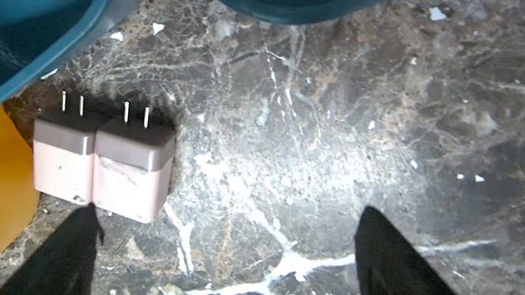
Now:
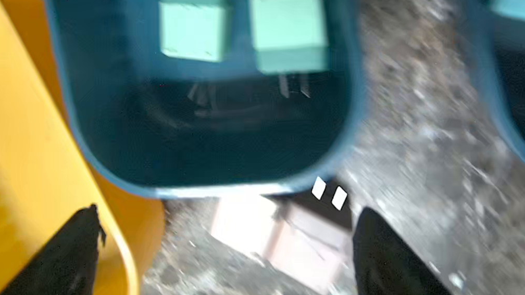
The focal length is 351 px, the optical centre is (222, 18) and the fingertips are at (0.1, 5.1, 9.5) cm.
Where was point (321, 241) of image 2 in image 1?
[128, 164]
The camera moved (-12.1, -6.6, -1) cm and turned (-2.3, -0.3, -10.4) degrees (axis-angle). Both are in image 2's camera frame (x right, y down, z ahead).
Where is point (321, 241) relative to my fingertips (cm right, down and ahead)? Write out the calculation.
Same point in image 1: (128, 164)
Lens distortion: small
With the camera's turn undone = (128, 164) rotated by (2.3, 0.3, 10.4) degrees = (108, 129)
Disparity in x = 108 − 321 = -213 px
Pixels from centre = 108 − 222 = -114 px
Depth = (focal length × move right − pixels from centre × move ahead) ÷ disparity = (351 × (-12.1) − (-114) × (-1)) ÷ (-213) = (-4247.1 − 114) ÷ (-213) = -4361.1 ÷ (-213) = 20.5 cm
Right of the camera ≈ 5.8 cm
Down from the camera ≈ 12.1 cm
Offset = (right, down, depth) − fingertips = (5.8, 12.1, 20.5) − (0.1, 5.1, 9.5) = (5.7, 7.0, 11.0) cm
Between the fingers? no
